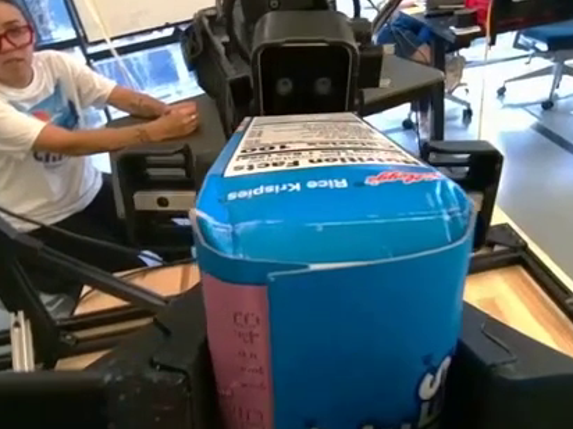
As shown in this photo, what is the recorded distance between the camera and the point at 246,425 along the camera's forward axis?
0.08 meters

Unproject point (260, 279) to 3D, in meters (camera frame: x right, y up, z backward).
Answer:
(-0.004, -0.010, -0.070)

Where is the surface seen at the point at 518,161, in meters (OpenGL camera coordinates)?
(1.329, 0.305, -2.624)

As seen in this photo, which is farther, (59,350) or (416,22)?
(416,22)

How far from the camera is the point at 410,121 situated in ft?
10.13

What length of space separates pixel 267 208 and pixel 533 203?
2538 millimetres

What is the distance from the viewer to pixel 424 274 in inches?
2.82

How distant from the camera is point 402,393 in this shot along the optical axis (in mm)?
79

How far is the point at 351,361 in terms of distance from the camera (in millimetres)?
75

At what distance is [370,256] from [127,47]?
318.8cm

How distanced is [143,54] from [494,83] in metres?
2.54

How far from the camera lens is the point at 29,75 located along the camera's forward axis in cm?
120.7

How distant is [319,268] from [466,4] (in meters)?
2.57

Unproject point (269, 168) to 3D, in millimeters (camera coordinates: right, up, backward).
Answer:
(-3, 8, -83)

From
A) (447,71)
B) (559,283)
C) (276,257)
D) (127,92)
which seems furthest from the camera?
(447,71)

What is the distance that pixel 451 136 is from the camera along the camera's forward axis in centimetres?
293.7

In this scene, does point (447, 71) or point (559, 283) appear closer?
point (559, 283)

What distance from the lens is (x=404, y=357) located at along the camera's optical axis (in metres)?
0.08

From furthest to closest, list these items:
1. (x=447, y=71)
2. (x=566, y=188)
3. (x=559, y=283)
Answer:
1. (x=447, y=71)
2. (x=566, y=188)
3. (x=559, y=283)

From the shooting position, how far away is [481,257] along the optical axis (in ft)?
2.30

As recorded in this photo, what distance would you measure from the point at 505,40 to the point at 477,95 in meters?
0.44

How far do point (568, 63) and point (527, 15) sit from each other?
1595mm

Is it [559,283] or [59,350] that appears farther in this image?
[559,283]
